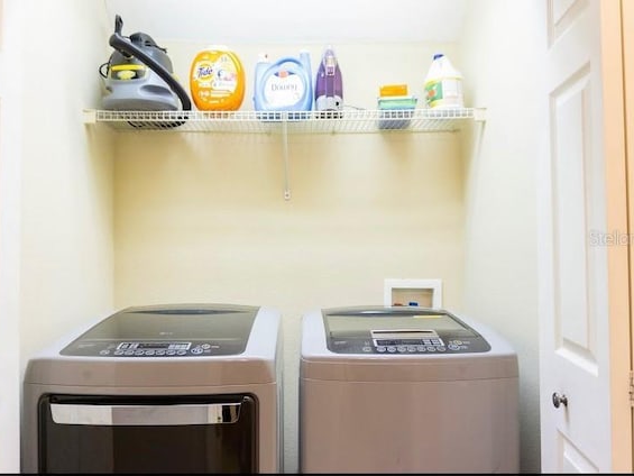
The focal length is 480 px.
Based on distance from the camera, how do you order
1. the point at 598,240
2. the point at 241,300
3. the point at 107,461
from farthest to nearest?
the point at 241,300
the point at 107,461
the point at 598,240

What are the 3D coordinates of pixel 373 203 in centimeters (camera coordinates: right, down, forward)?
(25, -15, 212)

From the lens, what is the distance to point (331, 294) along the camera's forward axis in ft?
6.91

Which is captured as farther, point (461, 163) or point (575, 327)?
point (461, 163)

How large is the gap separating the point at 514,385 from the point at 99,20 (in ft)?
6.58

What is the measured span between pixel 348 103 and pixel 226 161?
592mm

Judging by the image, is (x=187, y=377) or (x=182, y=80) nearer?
(x=187, y=377)

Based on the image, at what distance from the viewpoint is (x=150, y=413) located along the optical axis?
3.99ft

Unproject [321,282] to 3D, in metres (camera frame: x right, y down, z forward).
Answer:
(0.02, 0.19, 2.10)

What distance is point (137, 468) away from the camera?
1220 millimetres

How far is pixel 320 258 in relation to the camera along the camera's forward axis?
210 centimetres

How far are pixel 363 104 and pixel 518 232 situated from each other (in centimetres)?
91

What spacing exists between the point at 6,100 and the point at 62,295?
2.22ft

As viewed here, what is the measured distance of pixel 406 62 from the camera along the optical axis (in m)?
2.13

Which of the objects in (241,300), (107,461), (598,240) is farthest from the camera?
(241,300)

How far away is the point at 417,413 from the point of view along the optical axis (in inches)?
50.3

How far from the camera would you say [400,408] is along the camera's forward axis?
1277 millimetres

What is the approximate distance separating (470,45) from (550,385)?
140 cm

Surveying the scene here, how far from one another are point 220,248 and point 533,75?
1.35 metres

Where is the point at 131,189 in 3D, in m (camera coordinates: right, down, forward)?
(-0.80, -0.21, 2.08)

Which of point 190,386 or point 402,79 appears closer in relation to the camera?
point 190,386

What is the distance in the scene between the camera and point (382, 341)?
1.40m

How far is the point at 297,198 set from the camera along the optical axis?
2105 millimetres
